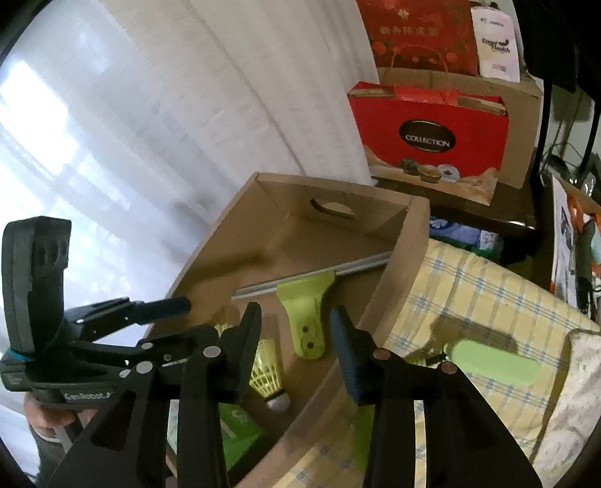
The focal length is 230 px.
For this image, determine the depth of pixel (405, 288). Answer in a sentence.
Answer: Pixel (405, 288) sits 19.4 centimeters from the camera.
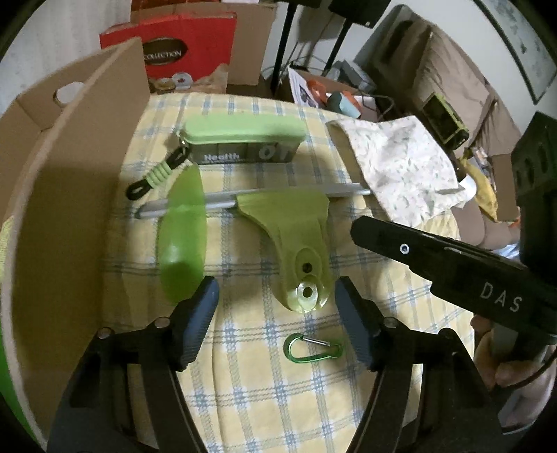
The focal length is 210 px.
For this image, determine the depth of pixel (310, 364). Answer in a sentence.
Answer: Pixel (310, 364) sits 13.2 centimeters from the camera.
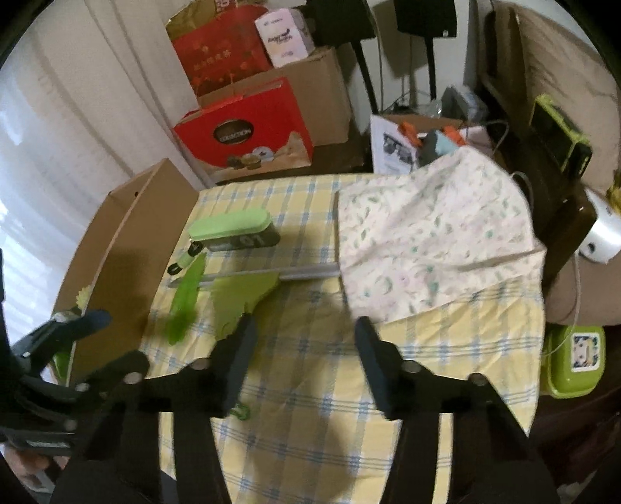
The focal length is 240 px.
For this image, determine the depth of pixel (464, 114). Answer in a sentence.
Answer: Pixel (464, 114) sits 53.8 centimeters from the camera.
